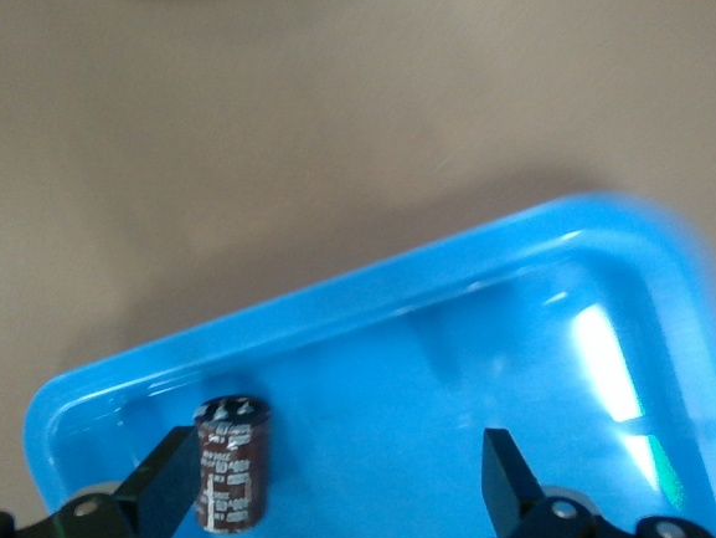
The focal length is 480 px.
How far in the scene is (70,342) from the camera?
22.4 cm

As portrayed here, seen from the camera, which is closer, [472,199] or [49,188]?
[472,199]

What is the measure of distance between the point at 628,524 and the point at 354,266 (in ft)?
0.47

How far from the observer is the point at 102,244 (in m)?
0.21

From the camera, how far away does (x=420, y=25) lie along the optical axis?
16.9 cm

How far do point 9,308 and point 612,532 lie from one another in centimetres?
25.7

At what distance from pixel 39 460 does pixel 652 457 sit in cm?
24.1

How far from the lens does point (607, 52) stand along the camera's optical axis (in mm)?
157

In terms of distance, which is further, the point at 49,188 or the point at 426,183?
the point at 49,188

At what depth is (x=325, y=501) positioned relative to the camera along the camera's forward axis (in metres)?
0.20

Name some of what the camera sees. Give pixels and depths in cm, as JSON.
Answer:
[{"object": "tray", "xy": [341, 298], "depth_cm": 15.6}, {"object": "brown electrolytic capacitor", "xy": [231, 478], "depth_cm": 18.3}]

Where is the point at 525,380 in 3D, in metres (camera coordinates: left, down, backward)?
(-0.062, 0.041, -0.175)

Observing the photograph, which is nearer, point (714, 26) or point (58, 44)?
point (714, 26)

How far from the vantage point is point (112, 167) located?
0.20m

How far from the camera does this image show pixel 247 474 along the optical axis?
18.4cm

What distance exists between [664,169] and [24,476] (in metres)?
0.32

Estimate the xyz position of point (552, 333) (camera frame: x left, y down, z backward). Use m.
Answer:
(-0.070, 0.023, -0.170)

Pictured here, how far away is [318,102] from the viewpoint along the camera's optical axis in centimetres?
18.1
